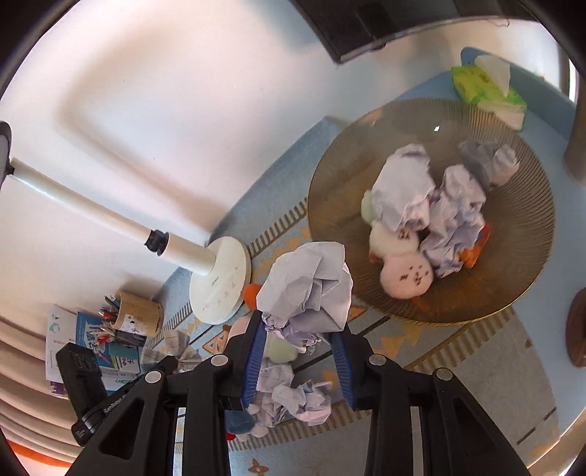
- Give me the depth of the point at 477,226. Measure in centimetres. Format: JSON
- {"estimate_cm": 14}
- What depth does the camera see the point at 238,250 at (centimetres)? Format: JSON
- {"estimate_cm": 37}
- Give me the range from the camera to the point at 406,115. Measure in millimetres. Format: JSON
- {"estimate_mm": 222}
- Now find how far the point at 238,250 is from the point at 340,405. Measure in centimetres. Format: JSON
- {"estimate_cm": 28}
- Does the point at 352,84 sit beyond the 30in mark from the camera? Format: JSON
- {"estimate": false}
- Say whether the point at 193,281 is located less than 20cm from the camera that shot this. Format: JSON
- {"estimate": false}
